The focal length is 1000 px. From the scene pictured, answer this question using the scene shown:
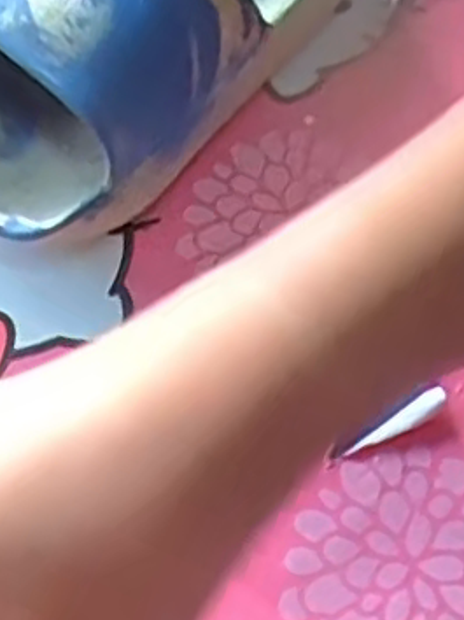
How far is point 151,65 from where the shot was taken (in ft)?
0.958

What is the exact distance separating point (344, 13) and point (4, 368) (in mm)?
177

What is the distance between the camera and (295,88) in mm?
344

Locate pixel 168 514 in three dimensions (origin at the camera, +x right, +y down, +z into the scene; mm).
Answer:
(-10, 32, 154)

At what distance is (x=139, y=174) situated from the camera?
0.974 feet

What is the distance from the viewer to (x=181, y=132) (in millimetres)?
303

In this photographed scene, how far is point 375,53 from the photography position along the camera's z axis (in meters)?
0.353

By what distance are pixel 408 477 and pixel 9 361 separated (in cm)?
11.8

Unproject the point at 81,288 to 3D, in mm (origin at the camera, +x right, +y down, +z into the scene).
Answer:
(-46, -7, 301)

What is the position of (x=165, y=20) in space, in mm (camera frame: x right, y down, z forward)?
(-20, -83, 290)

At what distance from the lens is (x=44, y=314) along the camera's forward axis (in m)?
0.297

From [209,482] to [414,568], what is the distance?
0.416 feet

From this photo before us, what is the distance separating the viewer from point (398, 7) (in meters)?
0.364

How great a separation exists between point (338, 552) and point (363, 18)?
0.193 metres

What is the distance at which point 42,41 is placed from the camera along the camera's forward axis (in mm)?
291

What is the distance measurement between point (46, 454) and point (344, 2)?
255 mm

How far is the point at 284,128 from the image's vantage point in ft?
1.098
